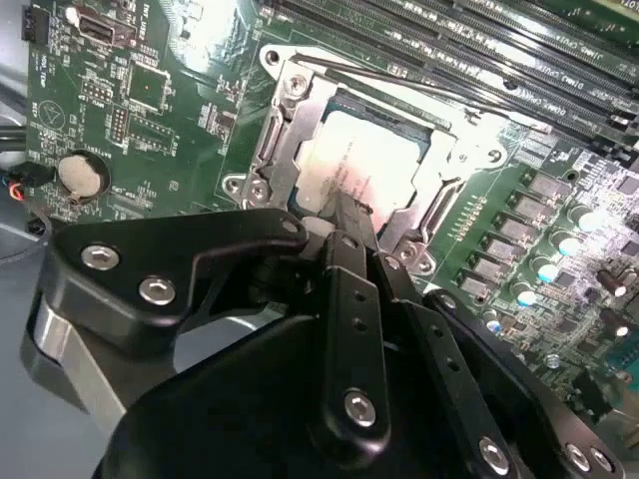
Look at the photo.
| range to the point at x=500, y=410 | 95mm. |
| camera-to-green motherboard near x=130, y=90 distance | 165mm. |
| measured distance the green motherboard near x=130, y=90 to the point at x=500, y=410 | 176mm. |
